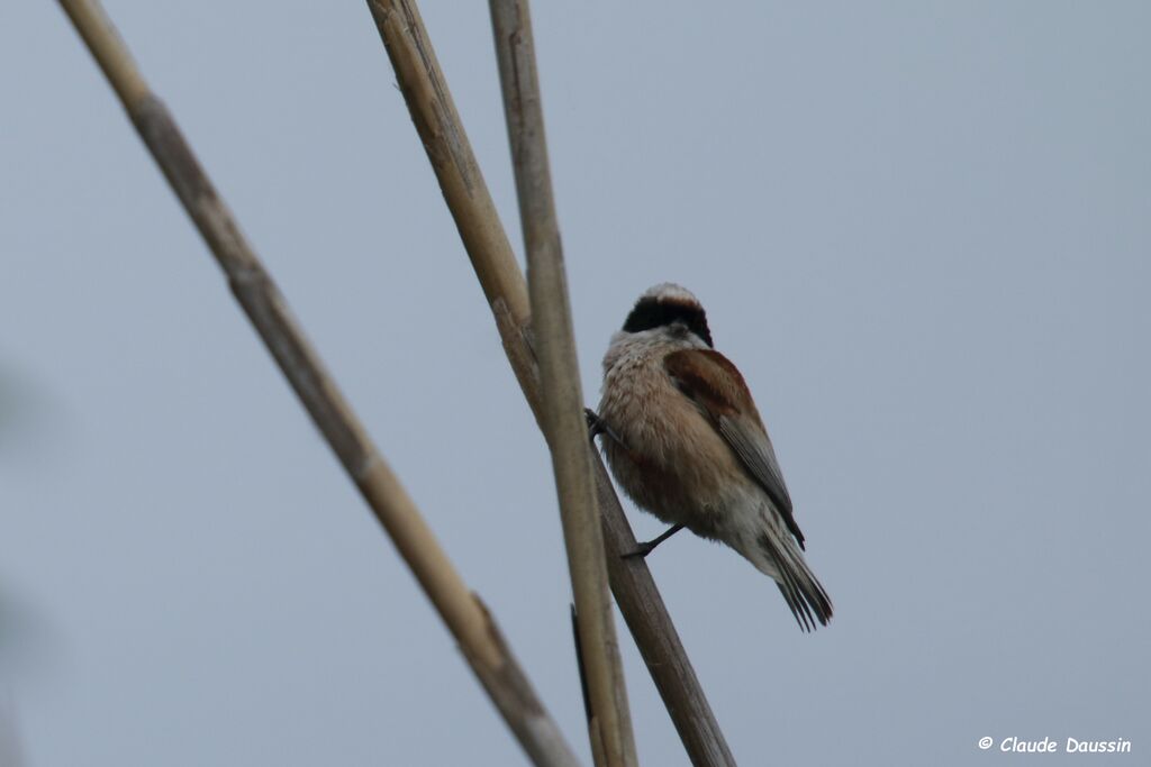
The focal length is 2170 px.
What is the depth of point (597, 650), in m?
0.331
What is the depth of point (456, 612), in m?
0.303
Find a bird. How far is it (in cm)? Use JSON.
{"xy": [699, 445], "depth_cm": 56.2}
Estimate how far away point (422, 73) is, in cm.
38.6
